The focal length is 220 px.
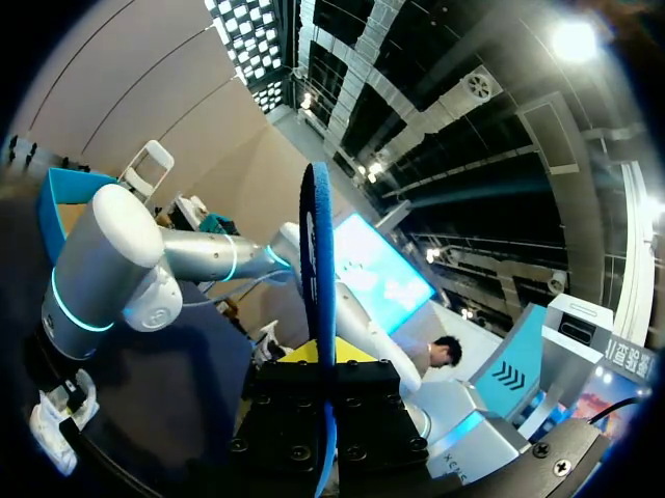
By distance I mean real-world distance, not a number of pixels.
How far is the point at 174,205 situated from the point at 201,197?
0.789 m

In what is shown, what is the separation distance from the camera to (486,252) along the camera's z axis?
6.521 m

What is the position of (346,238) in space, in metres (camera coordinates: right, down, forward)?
(0.145, -0.148, 2.016)

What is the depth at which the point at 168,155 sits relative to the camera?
1.607 metres

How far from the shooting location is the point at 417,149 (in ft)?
19.827

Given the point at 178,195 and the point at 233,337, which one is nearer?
the point at 233,337

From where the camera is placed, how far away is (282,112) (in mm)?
8702

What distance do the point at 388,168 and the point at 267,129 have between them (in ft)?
20.900

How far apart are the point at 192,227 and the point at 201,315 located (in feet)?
3.426

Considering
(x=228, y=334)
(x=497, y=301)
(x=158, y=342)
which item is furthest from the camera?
(x=497, y=301)

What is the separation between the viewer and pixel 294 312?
2.191 meters

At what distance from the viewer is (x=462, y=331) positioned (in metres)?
2.601

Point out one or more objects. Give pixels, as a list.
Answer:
- insole (317, 259)

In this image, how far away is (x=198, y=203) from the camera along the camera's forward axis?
177.0cm

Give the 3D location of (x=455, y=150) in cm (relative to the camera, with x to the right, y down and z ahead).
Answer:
(346.1, -286.8, 489.6)

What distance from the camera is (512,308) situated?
646.2 centimetres

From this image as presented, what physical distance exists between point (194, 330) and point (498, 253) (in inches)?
325.50

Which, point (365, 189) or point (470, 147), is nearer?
point (470, 147)
